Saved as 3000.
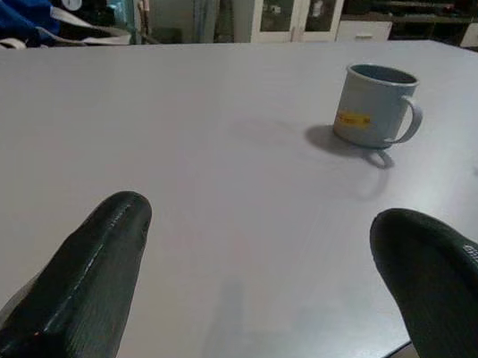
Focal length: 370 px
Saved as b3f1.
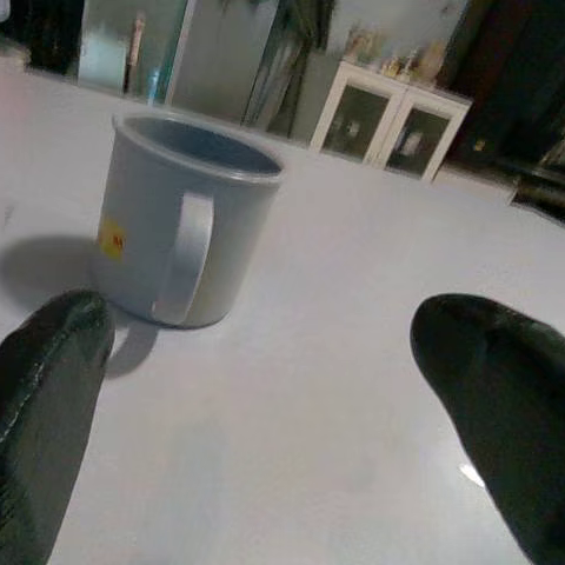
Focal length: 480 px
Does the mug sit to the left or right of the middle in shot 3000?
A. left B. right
B
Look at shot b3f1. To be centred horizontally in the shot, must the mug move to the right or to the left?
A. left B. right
B
